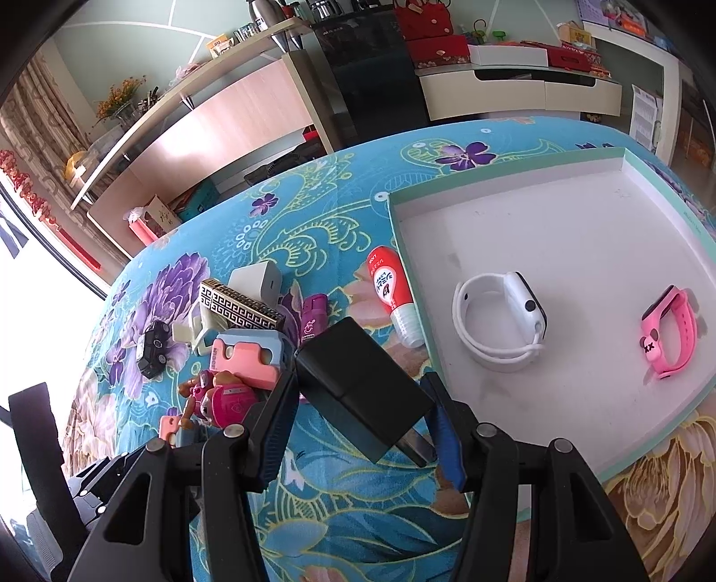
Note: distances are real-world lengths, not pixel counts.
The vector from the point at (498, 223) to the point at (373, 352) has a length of 16.4 centimetres.
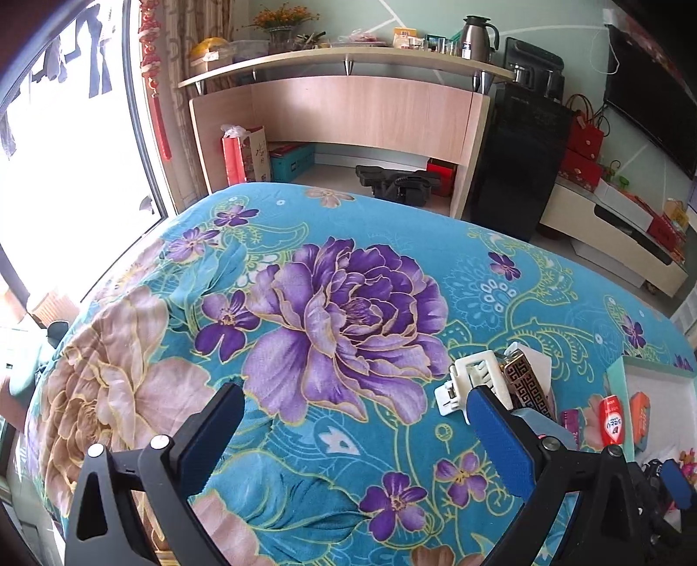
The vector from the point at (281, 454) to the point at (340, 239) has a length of 23.8 centimetres.
